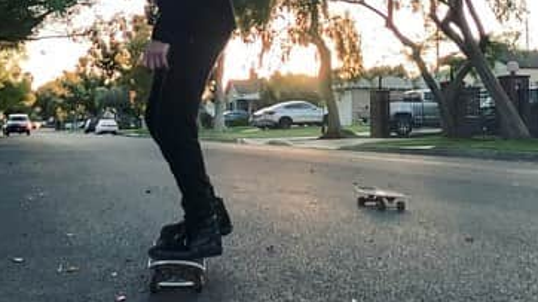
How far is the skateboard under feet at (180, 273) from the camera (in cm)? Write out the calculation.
Edges: (148, 277), (206, 277)
Physical span: about 26.7 cm
Span in pixels = 206 - 148 = 58 px
Focal length: about 800 px
Depth = focal length * physical span / span in pixels = 800 * 26.7 / 58 = 368.3 cm
